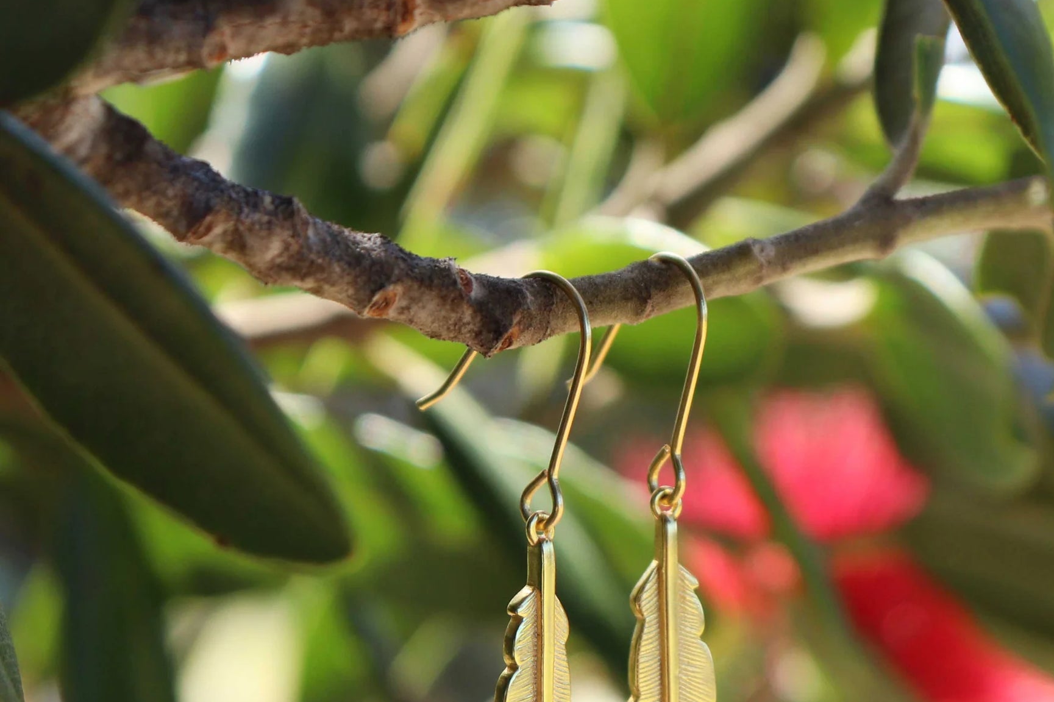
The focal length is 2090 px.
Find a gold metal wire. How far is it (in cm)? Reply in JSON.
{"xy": [573, 398], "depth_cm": 15.0}
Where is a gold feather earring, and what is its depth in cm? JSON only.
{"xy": [539, 650], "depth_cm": 14.4}
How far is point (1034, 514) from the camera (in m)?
0.28
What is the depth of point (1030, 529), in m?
0.27
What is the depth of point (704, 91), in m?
0.25
